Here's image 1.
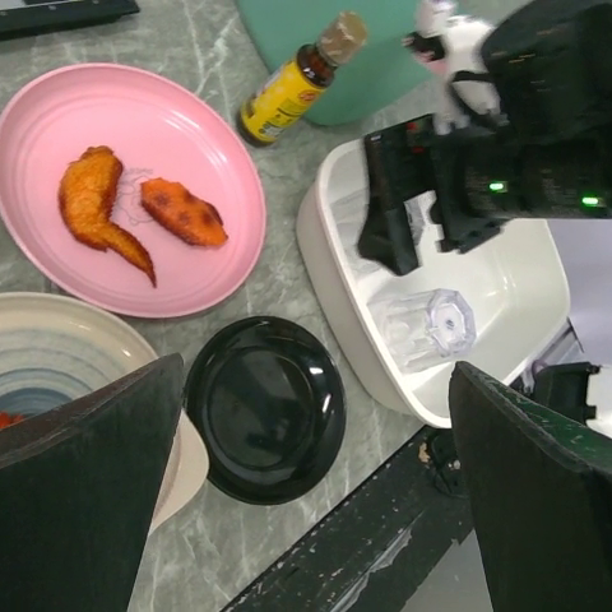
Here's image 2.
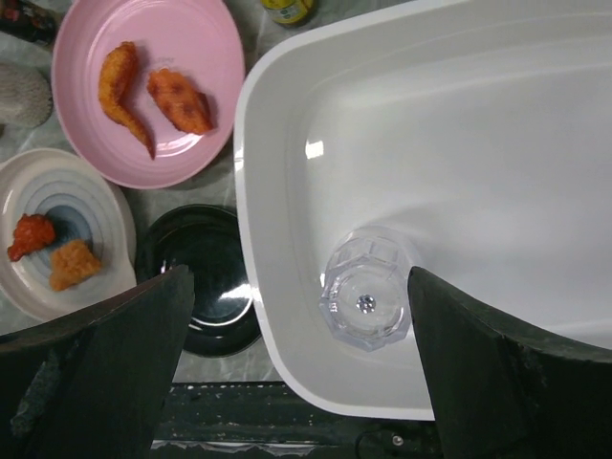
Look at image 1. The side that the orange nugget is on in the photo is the left.
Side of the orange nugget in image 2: left.
